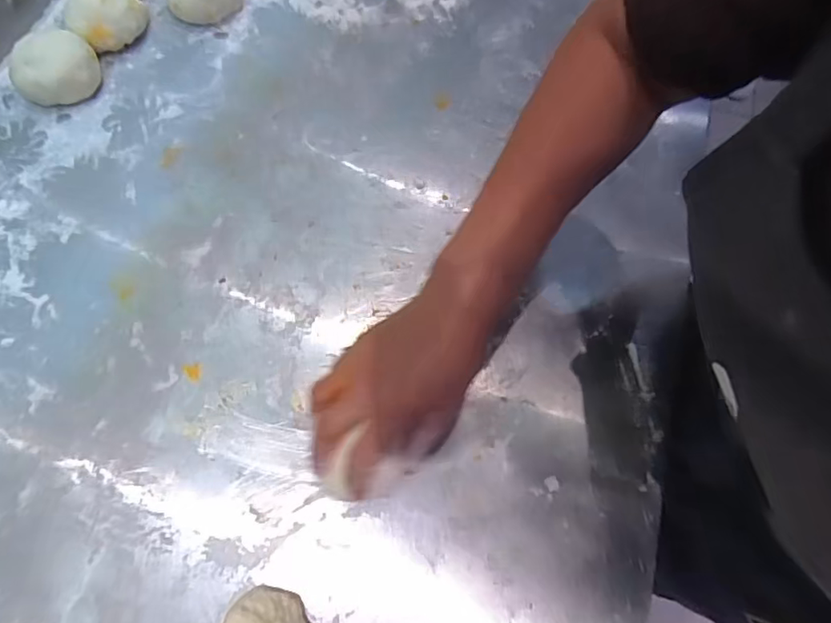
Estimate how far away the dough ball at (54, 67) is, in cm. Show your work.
Endpoints: (8, 67), (101, 67)
Actual span ≈ 8.7 cm
Span in the image = 101 - 8 = 93 px
Focal length ≈ 550 px
Depth = focal length × actual span / span in the image = 550 × 8.7 / 93 = 51.5 cm
